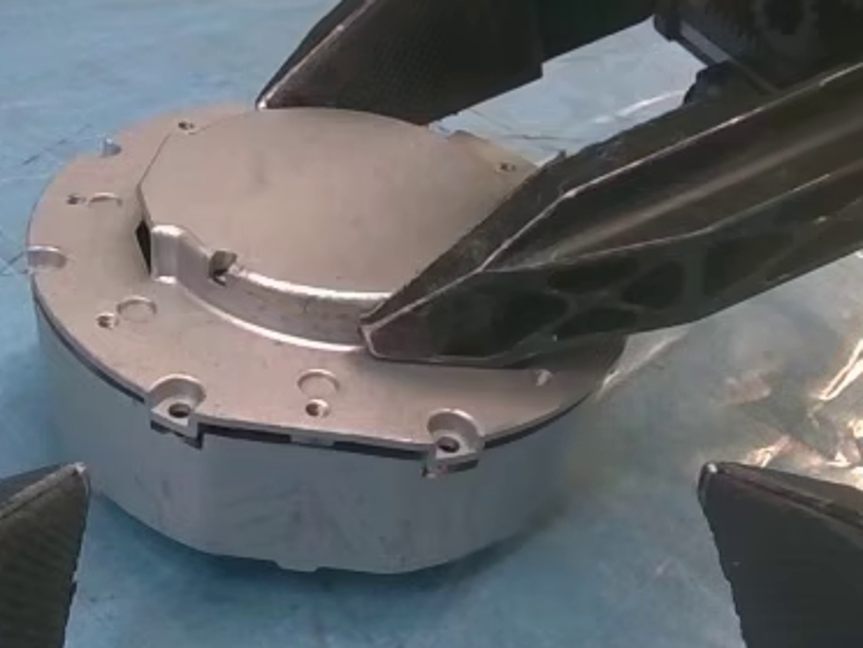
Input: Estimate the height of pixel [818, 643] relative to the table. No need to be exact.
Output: 5 centimetres
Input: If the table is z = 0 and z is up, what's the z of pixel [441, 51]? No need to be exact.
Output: 6 centimetres
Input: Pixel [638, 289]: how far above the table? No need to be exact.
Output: 5 centimetres
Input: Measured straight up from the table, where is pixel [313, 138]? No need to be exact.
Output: 5 centimetres
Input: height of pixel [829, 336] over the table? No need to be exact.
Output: 0 centimetres
